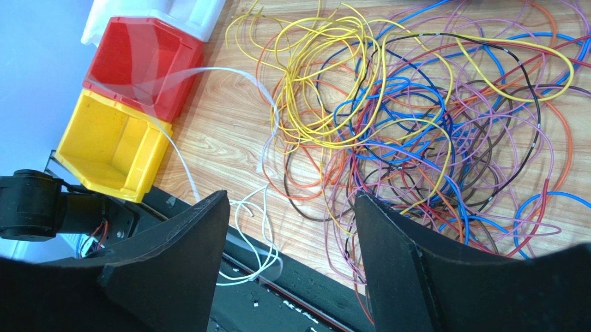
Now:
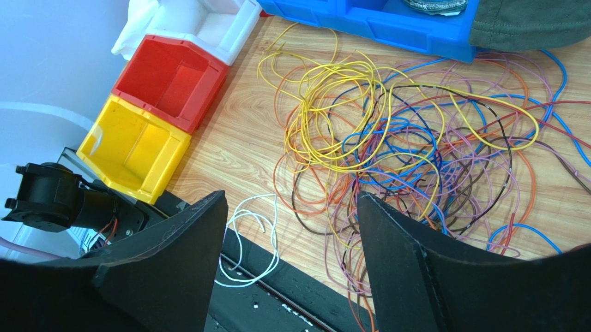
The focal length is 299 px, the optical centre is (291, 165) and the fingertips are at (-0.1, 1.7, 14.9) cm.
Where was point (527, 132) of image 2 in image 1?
[557, 76]
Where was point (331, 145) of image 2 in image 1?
[321, 119]
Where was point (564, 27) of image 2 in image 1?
out of view
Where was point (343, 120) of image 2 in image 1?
[334, 88]
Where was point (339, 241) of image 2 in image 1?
[339, 227]
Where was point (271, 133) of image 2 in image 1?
[256, 112]
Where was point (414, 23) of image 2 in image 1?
out of view
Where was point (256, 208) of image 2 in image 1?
[246, 197]
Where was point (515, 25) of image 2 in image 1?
out of view
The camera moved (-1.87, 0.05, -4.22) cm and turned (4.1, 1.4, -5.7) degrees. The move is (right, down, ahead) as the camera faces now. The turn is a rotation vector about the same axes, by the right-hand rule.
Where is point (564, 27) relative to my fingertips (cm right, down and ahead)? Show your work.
In image 1: out of view, so can't triangulate
Depth by eye ≈ 21.9 cm
Right of the camera ≈ 20.2 cm
Down from the camera ≈ -10.2 cm
Offset = (right, down, depth) − fingertips = (20.2, -10.2, 21.9) − (-0.1, 1.7, 14.9) = (20.3, -11.9, 7.0) cm
Between the fingers? no
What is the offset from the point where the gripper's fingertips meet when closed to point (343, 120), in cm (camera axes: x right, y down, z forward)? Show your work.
In image 1: (334, 88)
Lens distortion: small
Without the rotation = (334, 88) rotated by (-4.1, -1.4, 5.7) degrees = (332, 115)
Shift in x = 332 − 343 = -11 px
Pixels from centre = 332 − 291 = 41 px
Depth = (focal length × move right − pixels from centre × move ahead) ÷ shift = (299 × (-1.87) − 41 × (-4.22)) ÷ (-11) = (-559.13 − (-173.02)) ÷ (-11) = -386.11 ÷ (-11) = 35.1 cm
Right of the camera = (x − centre x) × depth ÷ focal length = (343 − 291) × 35.1 ÷ 299 = 6.1 cm
Down from the camera = (y − centre y) × depth ÷ focal length = (120 − 165) × 35.1 ÷ 299 = -5.3 cm
Offset = (right, down, depth) − fingertips = (6.1, -5.3, 35.1) − (-0.1, 1.7, 14.9) = (6.2, -7.0, 20.2) cm
Between the fingers? no
